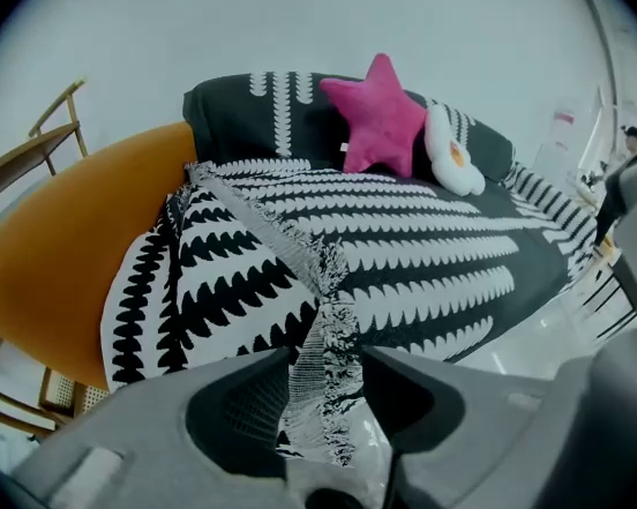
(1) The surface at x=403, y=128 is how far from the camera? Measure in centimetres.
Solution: Maybe 38.0 cm.
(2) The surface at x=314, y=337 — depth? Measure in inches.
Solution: The depth is 5.9 in.
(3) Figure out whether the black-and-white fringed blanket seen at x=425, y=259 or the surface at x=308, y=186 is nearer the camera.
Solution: The closer one is the black-and-white fringed blanket seen at x=425, y=259.
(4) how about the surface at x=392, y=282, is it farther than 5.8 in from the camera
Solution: Yes.
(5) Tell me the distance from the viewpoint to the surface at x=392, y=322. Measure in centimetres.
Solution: About 15.9 cm.
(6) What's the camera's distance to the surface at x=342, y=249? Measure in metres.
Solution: 0.213 m or so.
